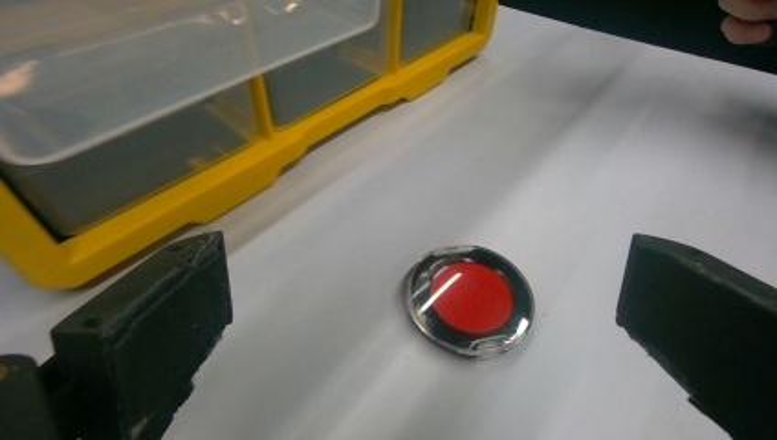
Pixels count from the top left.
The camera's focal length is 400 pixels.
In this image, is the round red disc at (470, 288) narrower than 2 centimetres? No.
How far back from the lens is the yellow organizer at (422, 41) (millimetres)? Approximately 325 millimetres.
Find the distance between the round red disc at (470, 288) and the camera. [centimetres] Approximately 19.6 centimetres.
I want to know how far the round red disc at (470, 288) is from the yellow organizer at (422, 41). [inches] Approximately 8.8 inches.
